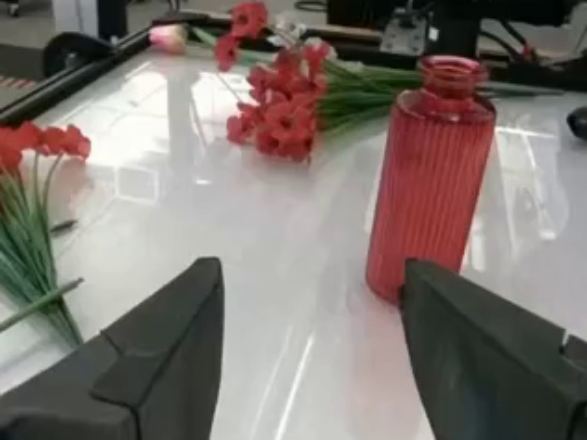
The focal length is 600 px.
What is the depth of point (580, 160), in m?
0.534
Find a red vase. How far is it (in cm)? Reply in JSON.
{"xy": [444, 117], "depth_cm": 29.9}
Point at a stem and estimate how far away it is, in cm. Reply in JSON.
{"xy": [64, 290], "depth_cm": 32.2}
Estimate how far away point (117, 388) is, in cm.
6.1
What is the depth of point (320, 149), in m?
0.523
